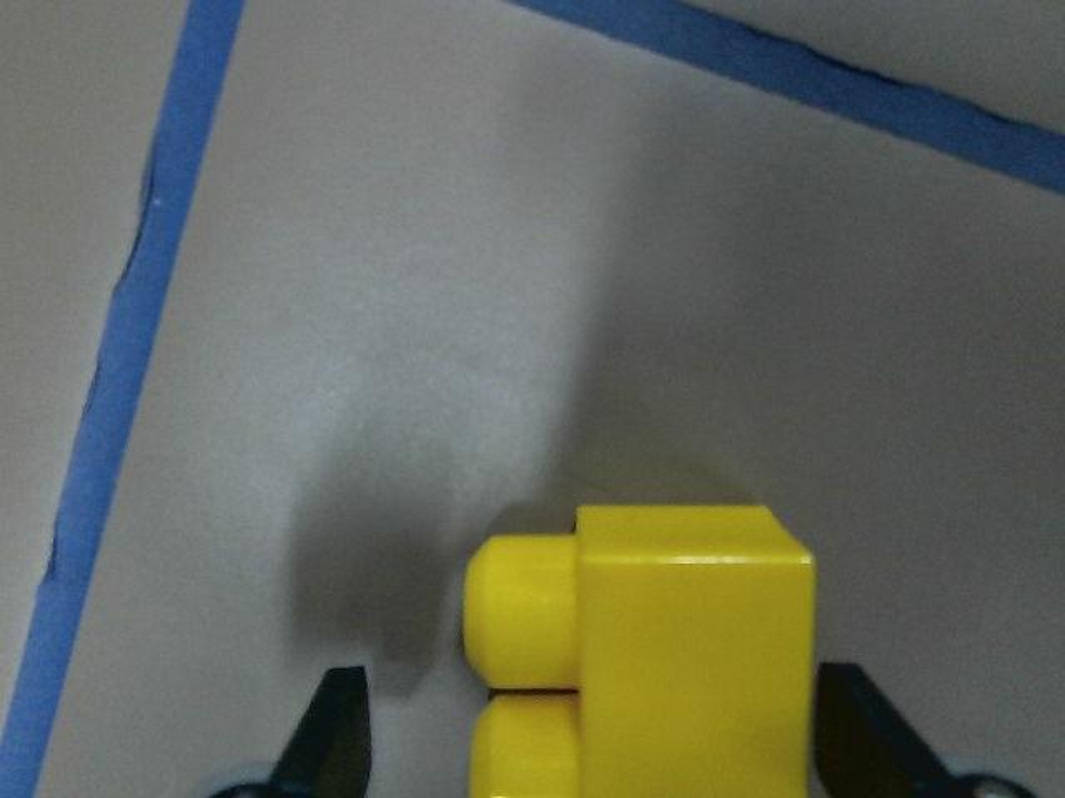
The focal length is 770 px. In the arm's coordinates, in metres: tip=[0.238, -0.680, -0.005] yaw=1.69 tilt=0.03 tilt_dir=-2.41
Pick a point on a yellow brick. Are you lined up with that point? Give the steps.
Yellow brick: pixel (691, 650)
Where the gripper would land: (596, 678)
Gap right in the picture ~ 0.014 m
Gap up in the picture ~ 0.021 m
Picture right, in the arm's axes = (cos(yaw), sin(yaw)) = (cos(1.69), sin(1.69)) = (-0.119, 0.993)
Picture up, in the arm's axes = (-sin(yaw), cos(yaw)) = (-0.993, -0.119)
Move = gap right * picture right + gap up * picture up = 0.014 * (-0.119, 0.993) + 0.021 * (-0.993, -0.119) = (-0.023, 0.011) m
Goal = tip + move = (0.238, -0.680) + (-0.023, 0.011) = (0.215, -0.669) m
Distance to move = sqrt((-0.023)**2 + 0.011**2) = 0.025 m
Lined up (within 0.02 m)? 0.025 >= 0.02, so no
